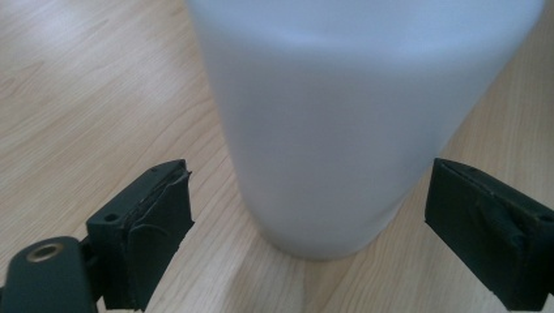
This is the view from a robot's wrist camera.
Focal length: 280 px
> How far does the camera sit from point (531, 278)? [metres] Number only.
0.062
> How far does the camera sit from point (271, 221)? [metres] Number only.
0.115
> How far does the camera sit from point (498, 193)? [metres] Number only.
0.070
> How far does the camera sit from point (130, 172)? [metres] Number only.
0.177
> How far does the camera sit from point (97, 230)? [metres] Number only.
0.061
